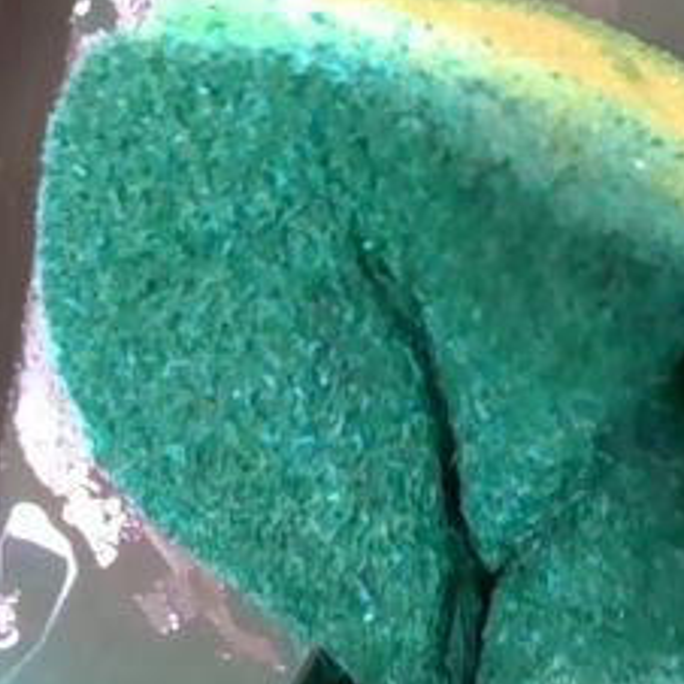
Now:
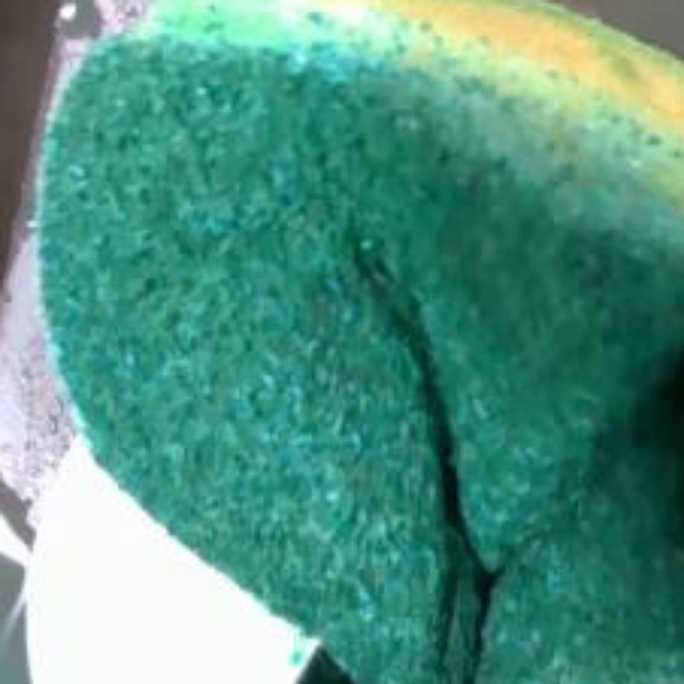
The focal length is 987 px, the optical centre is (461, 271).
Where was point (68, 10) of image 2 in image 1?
[82, 6]
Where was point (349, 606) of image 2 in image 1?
moved
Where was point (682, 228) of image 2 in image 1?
moved
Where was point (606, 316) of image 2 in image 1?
moved
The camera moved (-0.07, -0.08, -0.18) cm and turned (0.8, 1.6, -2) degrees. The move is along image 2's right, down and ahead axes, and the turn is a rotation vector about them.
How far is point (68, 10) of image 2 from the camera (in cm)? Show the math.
Same point in image 1: (82, 6)
Lens distortion: small
With the camera's turn undone = (82, 6) rotated by (-0.8, -1.6, 2) degrees = (61, 4)
Shift in x = 61 - 68 = -7 px, too small to triangulate
Depth ≈ 18.7 cm
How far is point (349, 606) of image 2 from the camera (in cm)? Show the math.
Same point in image 1: it moved, so can't triangulate
Depth ≈ 6.9 cm
